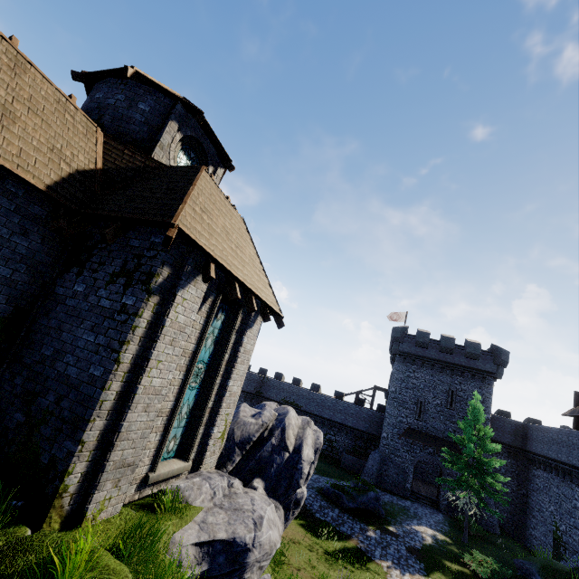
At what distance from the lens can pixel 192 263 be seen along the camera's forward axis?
22.6 ft

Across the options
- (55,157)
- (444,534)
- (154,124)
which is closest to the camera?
(55,157)

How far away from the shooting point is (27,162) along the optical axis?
6078 millimetres

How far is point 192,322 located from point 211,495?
16.0 feet

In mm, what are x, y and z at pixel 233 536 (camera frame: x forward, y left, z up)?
(6859, 1318, -5863)

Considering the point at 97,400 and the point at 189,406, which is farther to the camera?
the point at 189,406

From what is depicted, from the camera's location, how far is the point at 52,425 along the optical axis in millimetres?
5586

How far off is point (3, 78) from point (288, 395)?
126 feet

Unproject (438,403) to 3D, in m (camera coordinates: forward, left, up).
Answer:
(31.41, -16.14, -12.32)

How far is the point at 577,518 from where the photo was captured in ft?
70.2

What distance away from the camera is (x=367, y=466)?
30922 mm

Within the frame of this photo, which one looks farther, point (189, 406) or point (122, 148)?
point (122, 148)

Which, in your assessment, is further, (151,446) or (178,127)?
(178,127)

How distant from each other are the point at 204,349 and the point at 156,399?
2.23 m

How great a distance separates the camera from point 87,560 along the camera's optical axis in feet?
14.4

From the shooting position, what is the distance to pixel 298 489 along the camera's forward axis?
11844mm

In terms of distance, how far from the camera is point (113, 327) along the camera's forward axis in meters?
6.00

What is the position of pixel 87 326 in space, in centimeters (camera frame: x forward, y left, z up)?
(622, 435, -79)

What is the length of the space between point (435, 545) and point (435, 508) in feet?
35.7

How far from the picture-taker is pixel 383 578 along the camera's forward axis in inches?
563

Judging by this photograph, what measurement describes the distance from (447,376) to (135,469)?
1320 inches

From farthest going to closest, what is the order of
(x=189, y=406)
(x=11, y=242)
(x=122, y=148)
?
1. (x=122, y=148)
2. (x=189, y=406)
3. (x=11, y=242)

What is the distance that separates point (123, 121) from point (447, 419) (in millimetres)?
36233
